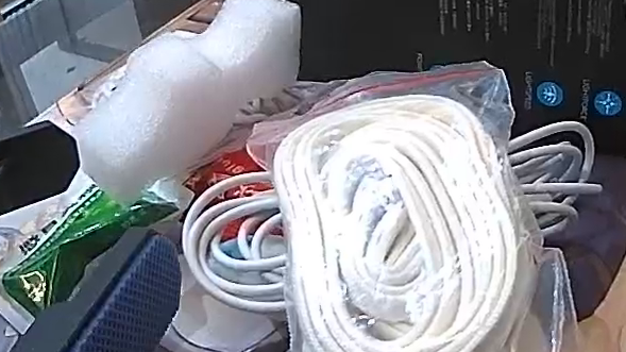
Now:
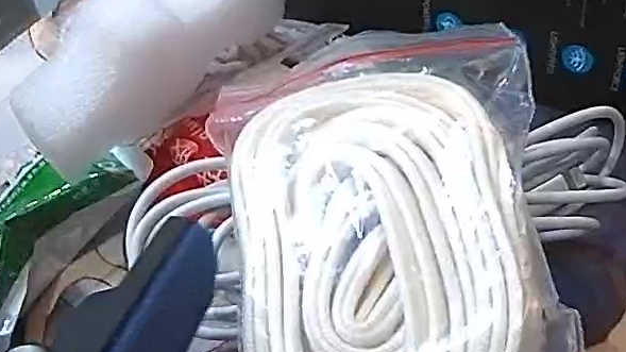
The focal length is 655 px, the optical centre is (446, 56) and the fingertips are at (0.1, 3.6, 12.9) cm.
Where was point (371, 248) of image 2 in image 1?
[395, 215]
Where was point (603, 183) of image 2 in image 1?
[579, 183]
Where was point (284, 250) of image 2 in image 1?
[323, 222]
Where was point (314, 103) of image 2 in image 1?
[338, 119]
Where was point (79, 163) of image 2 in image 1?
[129, 192]
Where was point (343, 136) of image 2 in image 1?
[366, 139]
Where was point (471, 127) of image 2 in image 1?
[466, 128]
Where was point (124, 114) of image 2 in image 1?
[172, 148]
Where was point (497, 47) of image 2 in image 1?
[482, 74]
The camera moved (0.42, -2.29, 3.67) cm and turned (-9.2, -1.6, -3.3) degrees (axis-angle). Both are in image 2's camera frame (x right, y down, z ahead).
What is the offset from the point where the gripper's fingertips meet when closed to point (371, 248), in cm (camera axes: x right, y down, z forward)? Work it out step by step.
Match in image 1: (395, 215)
Lens distortion: small
Without the rotation = (395, 215) rotated by (9.2, 1.6, 3.3) degrees = (409, 104)
Shift in y = 104 - 248 = -144 px
Pixels from centre = 104 - 56 = 48 px
Depth = (focal length × move down - pixels from centre × move ahead) / shift = (655 × (-2.29) - 48 × 3.67) / (-144) = (-1499.95 - 176.16) / (-144) = -1676.11 / (-144) = 11.6 cm
Right of the camera ≈ -1.4 cm
Down from the camera ≈ 3.6 cm
Offset = (right, down, depth) - fingertips = (-1.4, 3.6, 11.6) - (0.1, 3.6, 12.9) = (-1.5, 0.0, -1.3) cm
If I closed now, would that point be between the fingertips? yes
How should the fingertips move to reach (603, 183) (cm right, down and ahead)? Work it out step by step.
Match in image 1: (579, 183)
Lens distortion: small
Without the rotation = (579, 183) rotated by (9.2, 1.6, 3.3) degrees = (591, 85)
Shift in y = 85 - 183 = -98 px
Pixels from centre = 85 - 56 = 29 px
Depth = (focal length × move down - pixels from centre × move ahead) / shift = (655 × (-2.29) - 29 × 3.67) / (-98) = (-1499.95 - 106.43) / (-98) = -1606.38 / (-98) = 16.4 cm
Right of the camera ≈ 4.1 cm
Down from the camera ≈ 3.3 cm
Offset = (right, down, depth) - fingertips = (4.1, 3.3, 16.4) - (0.1, 3.6, 12.9) = (4.0, -0.3, 3.5) cm
If I closed now, would that point be between the fingertips? no
